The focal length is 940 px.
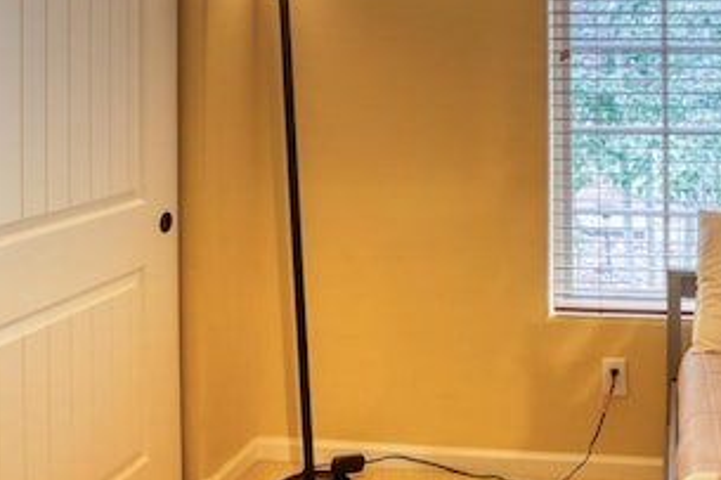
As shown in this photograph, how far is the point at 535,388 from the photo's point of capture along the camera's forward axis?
9.46ft

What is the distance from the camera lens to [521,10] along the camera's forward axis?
279cm

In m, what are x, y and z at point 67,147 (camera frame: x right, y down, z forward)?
(-0.64, -0.20, 2.09)

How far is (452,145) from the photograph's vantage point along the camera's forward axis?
113 inches

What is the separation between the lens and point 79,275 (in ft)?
7.03

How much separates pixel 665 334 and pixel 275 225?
48.8 inches

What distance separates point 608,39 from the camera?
278 cm

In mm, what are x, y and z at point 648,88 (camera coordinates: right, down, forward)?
(854, -447, 2766)

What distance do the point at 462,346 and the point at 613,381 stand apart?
1.54ft

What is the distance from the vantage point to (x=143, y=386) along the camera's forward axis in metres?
2.46

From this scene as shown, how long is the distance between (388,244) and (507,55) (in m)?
0.67

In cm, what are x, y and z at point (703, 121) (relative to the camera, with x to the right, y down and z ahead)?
(101, -35, 274)

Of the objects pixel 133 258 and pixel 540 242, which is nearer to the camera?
pixel 133 258

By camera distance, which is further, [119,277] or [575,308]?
[575,308]

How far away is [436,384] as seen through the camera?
9.67 feet

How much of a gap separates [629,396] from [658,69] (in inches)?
38.4

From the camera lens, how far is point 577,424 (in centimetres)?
286

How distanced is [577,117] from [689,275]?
0.58 meters

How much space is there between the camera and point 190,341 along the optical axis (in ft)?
8.63

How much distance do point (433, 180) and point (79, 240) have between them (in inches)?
45.2

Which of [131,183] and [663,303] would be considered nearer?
[131,183]
